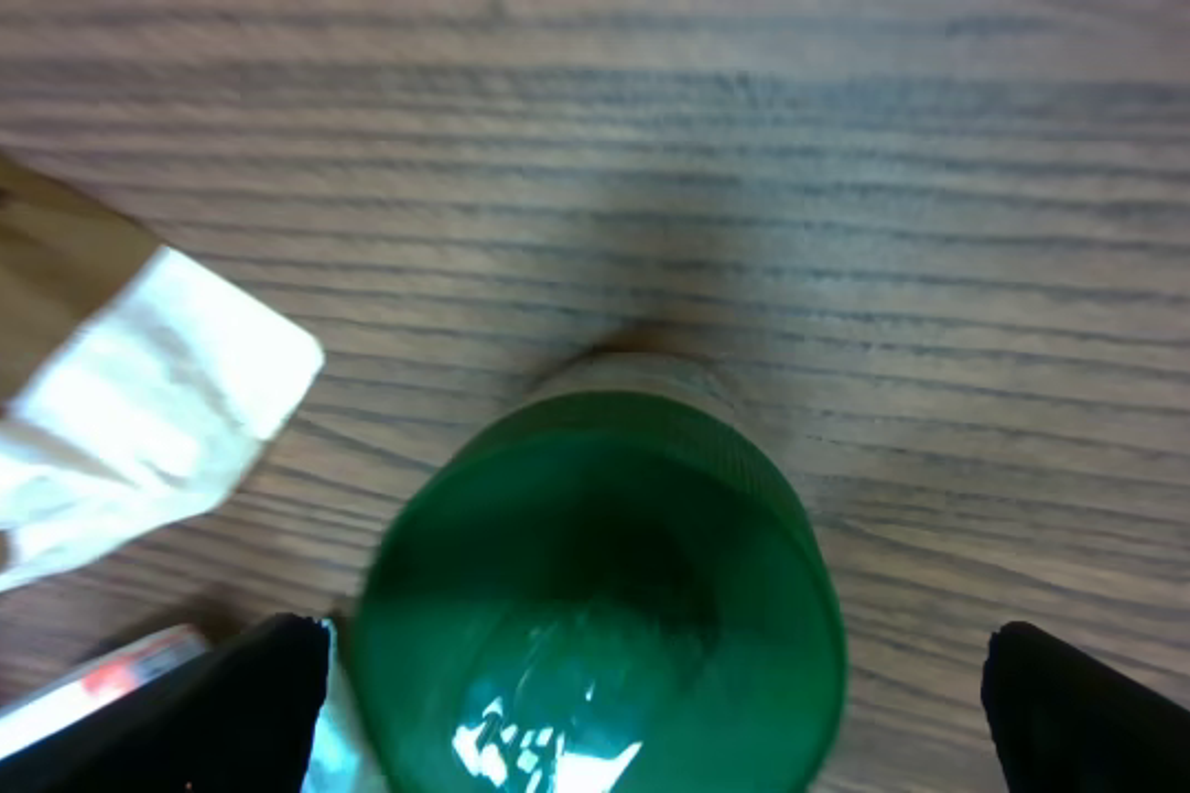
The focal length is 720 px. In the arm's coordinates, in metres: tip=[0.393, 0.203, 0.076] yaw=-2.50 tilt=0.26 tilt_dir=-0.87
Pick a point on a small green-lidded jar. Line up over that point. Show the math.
Small green-lidded jar: at (598, 639)
Where the gripper would land: (655, 655)
Gap right in the picture ~ -0.007 m
Gap up in the picture ~ 0.006 m
Picture right, in the arm's axes = (cos(yaw), sin(yaw)) = (cos(-2.50), sin(-2.50)) = (-0.801, -0.598)
Picture up, in the arm's axes = (-sin(yaw), cos(yaw)) = (0.598, -0.801)
Move = gap right * picture right + gap up * picture up = -0.007 * (-0.801, -0.598) + 0.006 * (0.598, -0.801) = (0.009, -0.001) m
Target = tip + move = (0.393, 0.203) + (0.009, -0.001) = (0.402, 0.202) m
Distance to move = sqrt(0.009**2 + (-0.001)**2) = 0.009 m
Already lined up (within 0.02 m)? 0.009 < 0.02, so yes
